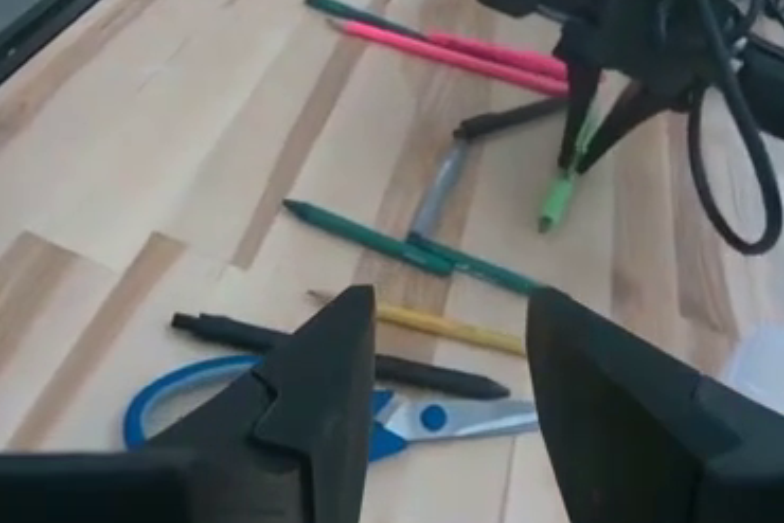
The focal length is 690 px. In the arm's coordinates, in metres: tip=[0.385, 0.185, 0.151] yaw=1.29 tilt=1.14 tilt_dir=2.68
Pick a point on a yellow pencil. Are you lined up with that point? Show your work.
Yellow pencil: at (431, 325)
Spot straight below the gripper: below the picture
Gap right in the picture ≈ 0.071 m
Gap up in the picture ≈ 0.107 m
Picture right, in the arm's axes = (cos(yaw), sin(yaw)) = (cos(1.29), sin(1.29)) = (0.277, 0.961)
Picture up, in the arm's axes = (-sin(yaw), cos(yaw)) = (-0.961, 0.277)
Move = gap right · picture right + gap up · picture up = 0.071 · (0.277, 0.961) + 0.107 · (-0.961, 0.277) = (-0.083, 0.098) m
New position = tip + move = (0.385, 0.185) + (-0.083, 0.098) = (0.302, 0.283) m
Length of the move = √((-0.083)² + 0.098²) = 0.128 m
Lined up (within 0.02 m)? 0.128 ≥ 0.02, so no
